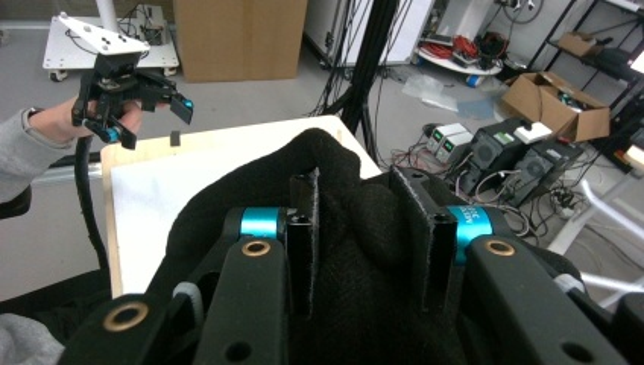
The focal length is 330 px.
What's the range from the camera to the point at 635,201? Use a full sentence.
The distance between the lens and the point at 635,201 is 6.7 feet.
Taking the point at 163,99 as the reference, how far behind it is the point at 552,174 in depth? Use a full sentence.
From the camera, the point at 552,174 is more distant than the point at 163,99 by 4.0 feet.
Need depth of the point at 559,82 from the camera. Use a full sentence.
Seen from the camera, the point at 559,82 lies at a depth of 8.4 feet.
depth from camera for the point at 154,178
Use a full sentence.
The estimated depth of the point at 154,178 from the camera is 2.2 feet.
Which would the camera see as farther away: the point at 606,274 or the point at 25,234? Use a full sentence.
Of the point at 606,274 and the point at 25,234, the more distant from the viewpoint is the point at 606,274.
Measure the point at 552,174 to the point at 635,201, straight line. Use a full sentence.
The real-world distance between the point at 552,174 and the point at 635,201 is approximately 2.9 feet.
